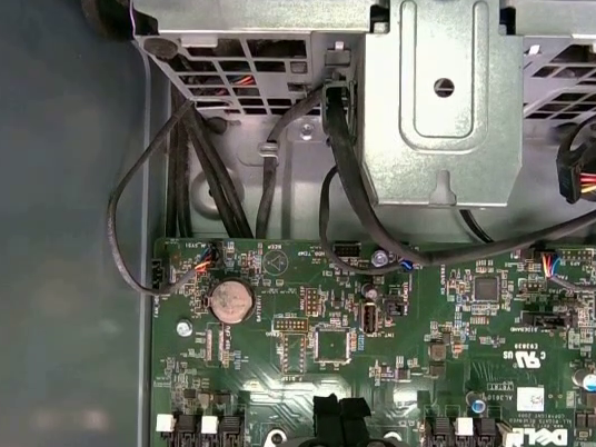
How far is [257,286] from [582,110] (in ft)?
0.573

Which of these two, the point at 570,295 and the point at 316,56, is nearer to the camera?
the point at 316,56

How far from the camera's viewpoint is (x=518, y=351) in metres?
0.205

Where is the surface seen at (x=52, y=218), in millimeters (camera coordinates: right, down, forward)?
(-78, -2, 142)

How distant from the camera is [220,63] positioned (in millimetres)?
166

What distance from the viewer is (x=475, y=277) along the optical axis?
209 mm

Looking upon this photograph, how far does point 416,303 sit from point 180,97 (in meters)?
0.149

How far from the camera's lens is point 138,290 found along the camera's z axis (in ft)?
0.616

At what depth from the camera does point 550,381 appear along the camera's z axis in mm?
203

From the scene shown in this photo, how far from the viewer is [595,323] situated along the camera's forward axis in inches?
8.03

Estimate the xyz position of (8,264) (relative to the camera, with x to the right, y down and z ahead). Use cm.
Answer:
(-7.9, 1.1, 12.2)

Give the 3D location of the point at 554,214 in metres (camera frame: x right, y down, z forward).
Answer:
(0.132, -0.005, 0.221)

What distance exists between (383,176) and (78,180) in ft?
0.347

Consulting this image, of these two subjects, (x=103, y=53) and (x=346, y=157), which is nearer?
(x=346, y=157)

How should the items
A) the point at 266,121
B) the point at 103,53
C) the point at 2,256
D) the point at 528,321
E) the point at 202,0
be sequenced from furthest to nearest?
the point at 266,121
the point at 528,321
the point at 103,53
the point at 202,0
the point at 2,256

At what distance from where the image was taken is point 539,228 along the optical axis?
222mm

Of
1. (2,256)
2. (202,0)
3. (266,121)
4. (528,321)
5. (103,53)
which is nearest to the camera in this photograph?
(2,256)

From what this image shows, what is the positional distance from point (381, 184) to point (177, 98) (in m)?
0.128

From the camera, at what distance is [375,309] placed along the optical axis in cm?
19.9

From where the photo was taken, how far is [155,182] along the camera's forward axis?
22.2 cm

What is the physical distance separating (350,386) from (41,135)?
16.4cm

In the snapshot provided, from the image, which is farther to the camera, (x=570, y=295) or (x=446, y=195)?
(x=570, y=295)

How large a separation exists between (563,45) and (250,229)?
15.4cm
